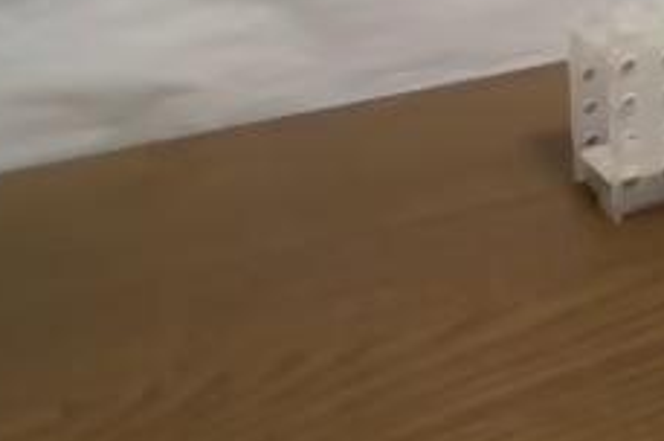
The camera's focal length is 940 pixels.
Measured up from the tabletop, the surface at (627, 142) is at 3.8 centimeters.
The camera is 25.6 centimeters above the tabletop.
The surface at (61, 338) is 0.0 centimeters above the tabletop.
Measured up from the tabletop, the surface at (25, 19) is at 9.8 centimeters.
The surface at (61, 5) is 10.3 centimeters above the tabletop.
